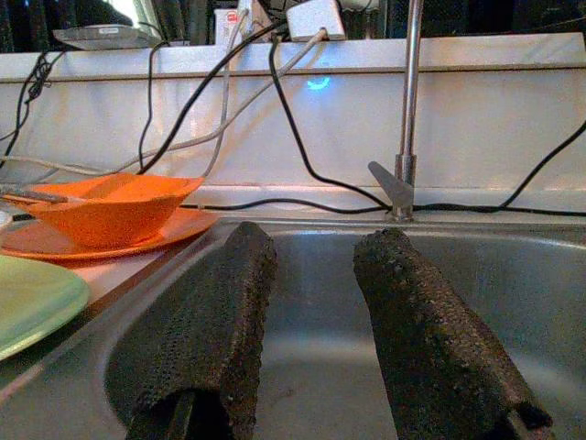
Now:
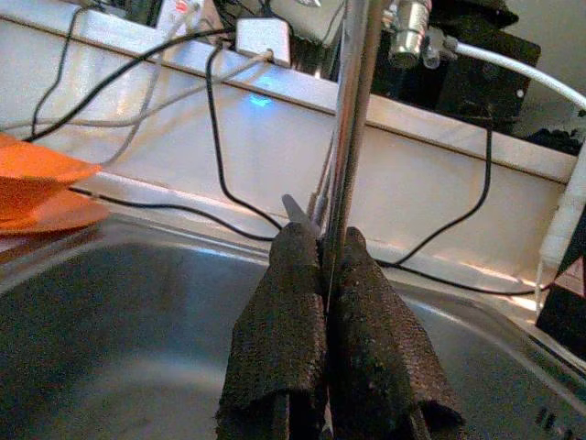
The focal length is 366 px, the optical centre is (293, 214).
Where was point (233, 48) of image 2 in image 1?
[287, 39]
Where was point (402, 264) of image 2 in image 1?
[509, 205]
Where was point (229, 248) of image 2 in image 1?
[328, 226]
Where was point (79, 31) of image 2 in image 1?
[156, 70]
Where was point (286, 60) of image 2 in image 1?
[340, 33]
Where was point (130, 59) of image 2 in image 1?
[202, 79]
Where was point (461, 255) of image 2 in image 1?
[578, 181]
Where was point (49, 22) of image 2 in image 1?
[133, 70]
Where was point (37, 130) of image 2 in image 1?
[144, 163]
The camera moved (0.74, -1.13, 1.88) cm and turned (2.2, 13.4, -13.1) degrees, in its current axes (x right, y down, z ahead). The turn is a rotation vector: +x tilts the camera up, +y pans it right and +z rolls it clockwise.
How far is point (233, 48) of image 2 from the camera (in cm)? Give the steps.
Match in image 1: (287, 39)
Lens distortion: small
With the camera's turn undone = (287, 39) rotated by (-2.2, -13.4, 13.1) degrees = (240, 46)
Disparity in x = 240 − 233 = 7 px, too small to triangulate
Depth ≈ 46.7 cm
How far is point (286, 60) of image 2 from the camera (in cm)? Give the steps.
Match in image 1: (340, 33)
Lens distortion: small
With the camera's turn undone = (340, 33) rotated by (-2.2, -13.4, 13.1) degrees = (292, 58)
Disparity in x = 292 − 286 = 6 px, too small to triangulate
Depth ≈ 44.9 cm
